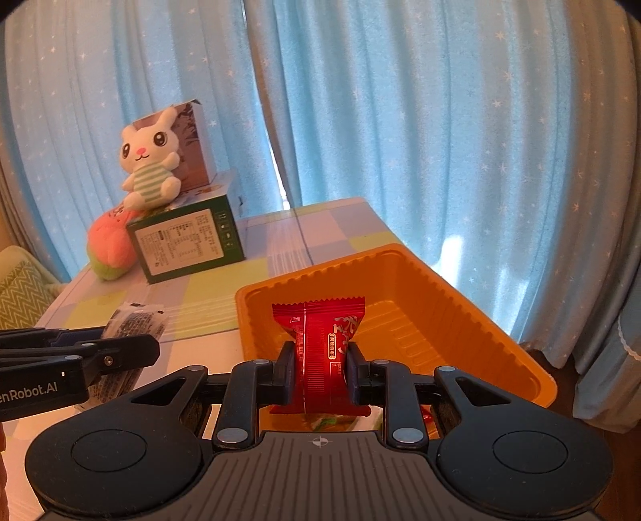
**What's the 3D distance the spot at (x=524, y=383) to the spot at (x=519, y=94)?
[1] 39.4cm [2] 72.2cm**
[2] 72.2cm

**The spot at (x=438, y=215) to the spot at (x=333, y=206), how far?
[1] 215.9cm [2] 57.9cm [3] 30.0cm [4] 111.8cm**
[3] 30.0cm

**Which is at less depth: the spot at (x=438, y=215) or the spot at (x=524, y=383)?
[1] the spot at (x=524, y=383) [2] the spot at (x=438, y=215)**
[1] the spot at (x=524, y=383)

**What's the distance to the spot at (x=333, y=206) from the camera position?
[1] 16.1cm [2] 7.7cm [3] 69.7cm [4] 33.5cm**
[3] 69.7cm

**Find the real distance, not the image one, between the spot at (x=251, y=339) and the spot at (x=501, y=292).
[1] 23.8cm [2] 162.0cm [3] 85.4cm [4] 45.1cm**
[3] 85.4cm

